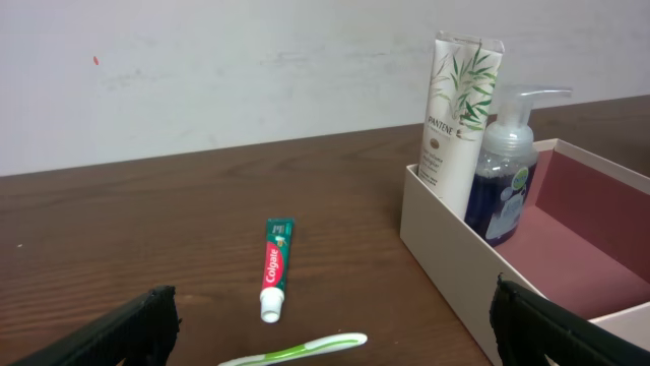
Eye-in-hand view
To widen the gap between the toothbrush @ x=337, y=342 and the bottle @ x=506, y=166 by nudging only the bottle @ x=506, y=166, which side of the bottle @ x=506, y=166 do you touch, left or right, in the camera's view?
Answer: Left
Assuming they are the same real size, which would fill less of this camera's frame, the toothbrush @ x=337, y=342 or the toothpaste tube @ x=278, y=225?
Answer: The toothpaste tube
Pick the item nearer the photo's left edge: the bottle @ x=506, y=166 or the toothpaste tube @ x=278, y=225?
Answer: The toothpaste tube
